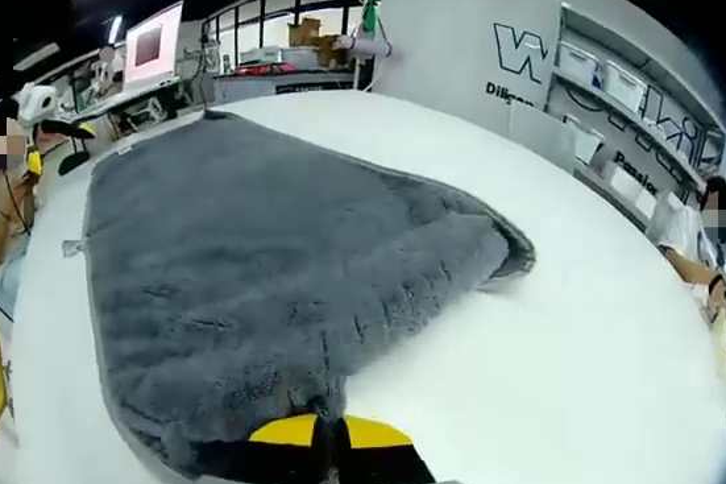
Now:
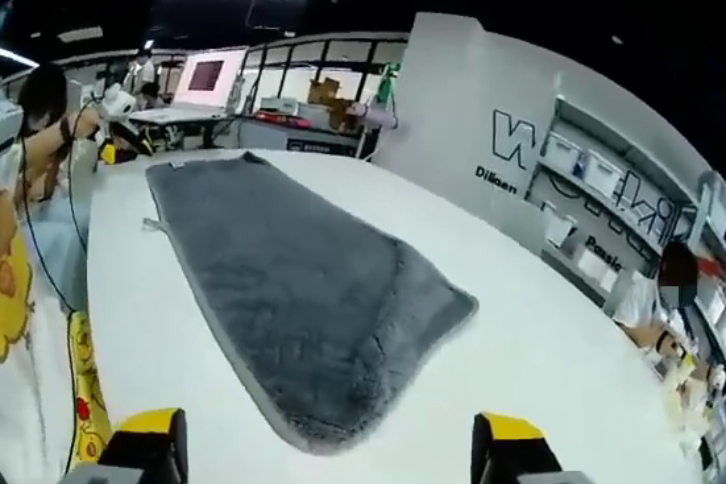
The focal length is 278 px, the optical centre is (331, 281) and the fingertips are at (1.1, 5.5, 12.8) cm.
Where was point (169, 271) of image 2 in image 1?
[79, 307]
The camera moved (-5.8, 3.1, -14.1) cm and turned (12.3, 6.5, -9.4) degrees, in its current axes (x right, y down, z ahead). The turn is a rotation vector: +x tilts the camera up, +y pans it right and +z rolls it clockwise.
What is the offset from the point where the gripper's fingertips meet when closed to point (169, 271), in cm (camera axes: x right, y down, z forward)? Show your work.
In image 1: (79, 307)
Lens distortion: too large to triangulate
Depth by eye ≈ 26.9 cm
Right of the camera ≈ -17.9 cm
Down from the camera ≈ -1.2 cm
From the fingertips = (right, down, depth) - fingertips = (-17.9, -1.2, 26.9) - (1.1, 5.5, 12.8) = (-19.0, -6.7, 14.1) cm
Between the fingers? no
